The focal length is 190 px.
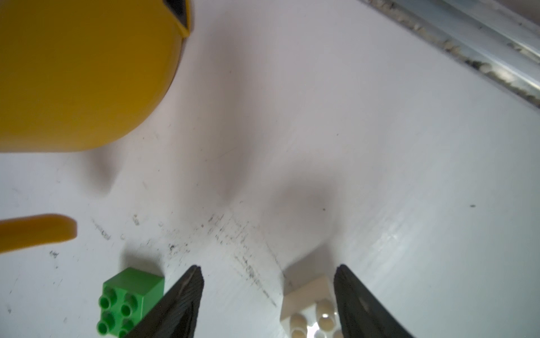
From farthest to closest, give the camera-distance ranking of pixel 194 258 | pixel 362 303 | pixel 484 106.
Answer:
pixel 194 258 → pixel 484 106 → pixel 362 303

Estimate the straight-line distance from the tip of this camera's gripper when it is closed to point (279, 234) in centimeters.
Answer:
2.8

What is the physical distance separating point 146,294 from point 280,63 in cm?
16.0

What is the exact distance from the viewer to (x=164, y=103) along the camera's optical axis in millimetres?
133

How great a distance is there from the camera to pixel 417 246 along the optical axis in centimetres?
10.5

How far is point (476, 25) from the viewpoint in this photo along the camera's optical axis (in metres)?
0.110

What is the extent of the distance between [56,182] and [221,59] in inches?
6.48

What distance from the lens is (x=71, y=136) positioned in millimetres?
94

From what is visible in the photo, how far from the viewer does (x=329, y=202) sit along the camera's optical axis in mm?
114

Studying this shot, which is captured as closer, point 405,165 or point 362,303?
point 362,303

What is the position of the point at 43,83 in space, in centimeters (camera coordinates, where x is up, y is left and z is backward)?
(2.9, 8.3, -7.0)

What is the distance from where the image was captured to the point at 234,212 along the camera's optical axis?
12.6 centimetres

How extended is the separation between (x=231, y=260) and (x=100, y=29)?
0.421ft

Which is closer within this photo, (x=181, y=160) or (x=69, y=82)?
(x=69, y=82)

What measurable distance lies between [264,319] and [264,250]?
0.140 ft

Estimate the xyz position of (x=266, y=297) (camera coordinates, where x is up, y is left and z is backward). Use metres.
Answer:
(-0.079, 0.001, -0.124)

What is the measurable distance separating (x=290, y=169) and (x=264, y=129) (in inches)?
1.13

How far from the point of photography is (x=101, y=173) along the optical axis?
145mm

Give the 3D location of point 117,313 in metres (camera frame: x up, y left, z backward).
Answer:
(-0.089, 0.098, -0.123)

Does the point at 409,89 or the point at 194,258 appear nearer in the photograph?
the point at 409,89

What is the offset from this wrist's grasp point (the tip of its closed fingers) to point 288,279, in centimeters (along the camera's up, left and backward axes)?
(-1.6, -1.2, -2.5)

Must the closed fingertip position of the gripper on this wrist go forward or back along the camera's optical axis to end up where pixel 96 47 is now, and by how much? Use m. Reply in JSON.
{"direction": "back", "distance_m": 0.018}

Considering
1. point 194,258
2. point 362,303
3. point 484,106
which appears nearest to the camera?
point 362,303

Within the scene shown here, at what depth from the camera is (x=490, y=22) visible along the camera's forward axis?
0.108 m

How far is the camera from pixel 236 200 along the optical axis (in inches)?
4.93

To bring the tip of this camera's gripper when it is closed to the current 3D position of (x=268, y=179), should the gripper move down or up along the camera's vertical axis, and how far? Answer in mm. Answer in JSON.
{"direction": "up", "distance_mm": 43}
